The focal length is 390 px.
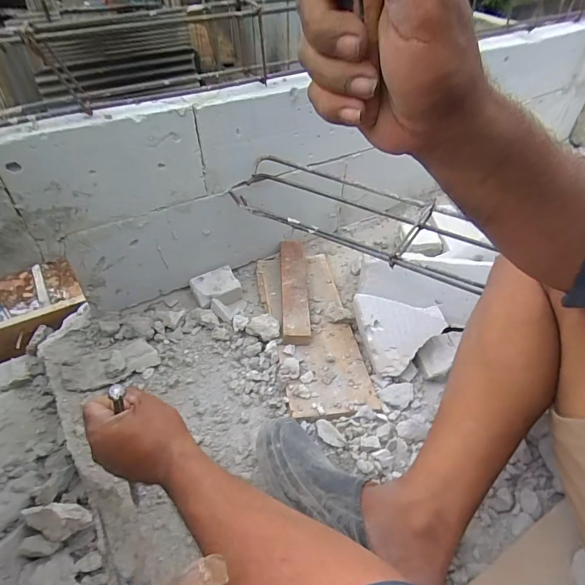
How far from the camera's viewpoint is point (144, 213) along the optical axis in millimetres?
705

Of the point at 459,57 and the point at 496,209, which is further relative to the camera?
the point at 496,209

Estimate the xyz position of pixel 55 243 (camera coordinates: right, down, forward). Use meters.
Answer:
(-0.400, -0.083, 0.659)

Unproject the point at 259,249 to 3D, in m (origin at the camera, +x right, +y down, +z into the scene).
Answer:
(-0.077, -0.098, 0.903)

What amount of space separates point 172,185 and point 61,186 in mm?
173

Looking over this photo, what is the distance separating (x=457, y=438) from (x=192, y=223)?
0.586 meters

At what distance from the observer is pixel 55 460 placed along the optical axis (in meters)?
0.657

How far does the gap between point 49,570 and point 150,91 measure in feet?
2.387

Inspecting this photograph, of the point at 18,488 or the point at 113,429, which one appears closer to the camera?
the point at 113,429

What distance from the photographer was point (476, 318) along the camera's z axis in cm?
51.6

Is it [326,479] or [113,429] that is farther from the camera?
[326,479]

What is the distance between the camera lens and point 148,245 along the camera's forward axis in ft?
2.465

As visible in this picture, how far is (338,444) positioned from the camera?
59.0 centimetres

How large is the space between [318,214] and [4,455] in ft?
2.506

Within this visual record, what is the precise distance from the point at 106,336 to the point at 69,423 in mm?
180

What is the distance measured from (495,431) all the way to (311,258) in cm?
55.8

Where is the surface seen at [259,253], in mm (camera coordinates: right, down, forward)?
(-77, -90, 909)

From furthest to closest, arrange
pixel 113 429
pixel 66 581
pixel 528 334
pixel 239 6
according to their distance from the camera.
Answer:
pixel 239 6 > pixel 66 581 > pixel 528 334 > pixel 113 429

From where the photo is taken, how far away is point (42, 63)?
54.4 cm

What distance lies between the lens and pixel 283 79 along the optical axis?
0.713 metres

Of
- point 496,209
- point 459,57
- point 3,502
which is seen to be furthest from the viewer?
point 3,502

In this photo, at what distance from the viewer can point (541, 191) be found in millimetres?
279

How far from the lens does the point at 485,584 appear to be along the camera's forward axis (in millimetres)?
467
